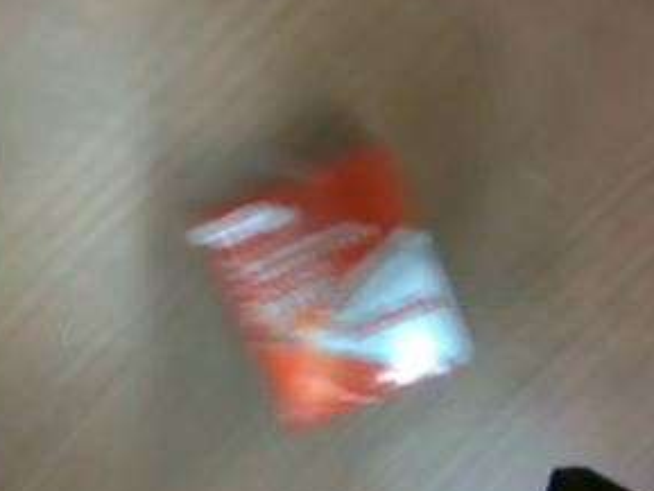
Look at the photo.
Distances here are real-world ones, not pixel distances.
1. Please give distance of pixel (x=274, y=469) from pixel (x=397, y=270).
~10.0cm.
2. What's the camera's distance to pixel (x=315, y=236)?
~25.8cm.
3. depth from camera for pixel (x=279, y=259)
~25.6cm.
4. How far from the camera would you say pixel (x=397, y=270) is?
~26.4cm.
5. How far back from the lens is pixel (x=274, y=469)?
~30.0cm.
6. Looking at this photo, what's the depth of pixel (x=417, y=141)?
~28.3cm.
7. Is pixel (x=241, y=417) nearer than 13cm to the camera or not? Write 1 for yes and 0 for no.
0
